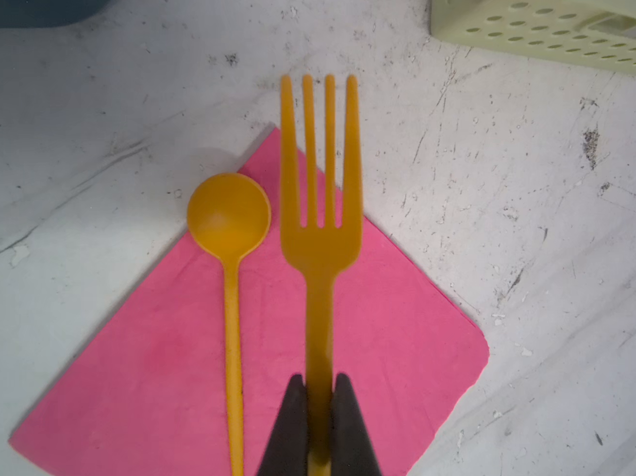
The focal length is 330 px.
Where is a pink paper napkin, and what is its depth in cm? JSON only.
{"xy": [166, 375], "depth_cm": 17.5}
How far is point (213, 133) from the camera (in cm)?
17.5
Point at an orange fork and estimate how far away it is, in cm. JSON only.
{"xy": [320, 245], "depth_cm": 8.9}
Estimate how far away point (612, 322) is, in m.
0.26
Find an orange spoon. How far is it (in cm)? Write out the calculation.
Pixel: (229, 214)
Edge pixels: (228, 173), (228, 445)
Size in pixels = 445 − 173 = 272 px
Physical size ≈ 14.4 cm
Distance = focal length × physical size / size in pixels = 330 × 14.4 / 272 = 17.5 cm
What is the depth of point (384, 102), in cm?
19.8
